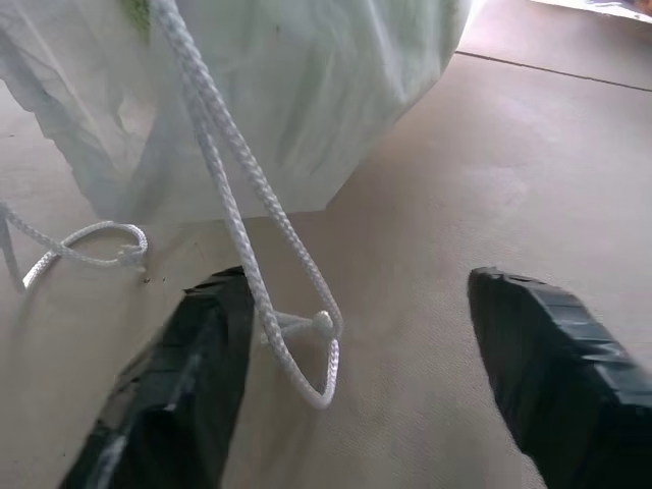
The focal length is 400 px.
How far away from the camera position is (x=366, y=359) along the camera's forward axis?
0.108m

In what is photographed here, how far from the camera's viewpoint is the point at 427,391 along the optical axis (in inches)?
3.96

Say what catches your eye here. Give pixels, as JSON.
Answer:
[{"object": "hanging cord", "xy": [240, 218]}]

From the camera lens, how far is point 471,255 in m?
0.133

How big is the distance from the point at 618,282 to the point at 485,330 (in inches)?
2.51

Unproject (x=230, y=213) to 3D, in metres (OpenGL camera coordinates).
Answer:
(-0.017, 0.006, -0.078)

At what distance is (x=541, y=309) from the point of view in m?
0.071

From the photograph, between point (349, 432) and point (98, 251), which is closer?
point (349, 432)

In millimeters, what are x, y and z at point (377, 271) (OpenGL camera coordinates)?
(18, -9, -129)

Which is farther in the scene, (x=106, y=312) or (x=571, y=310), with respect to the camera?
(x=106, y=312)

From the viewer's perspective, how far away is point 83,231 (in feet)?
0.488

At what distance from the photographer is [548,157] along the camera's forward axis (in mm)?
169

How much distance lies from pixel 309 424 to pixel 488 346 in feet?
0.149

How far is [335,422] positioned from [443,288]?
0.052 m

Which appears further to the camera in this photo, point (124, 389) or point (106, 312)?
point (106, 312)

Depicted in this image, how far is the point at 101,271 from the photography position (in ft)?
0.452

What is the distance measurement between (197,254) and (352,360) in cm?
6.7

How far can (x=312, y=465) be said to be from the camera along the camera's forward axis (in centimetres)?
9.0
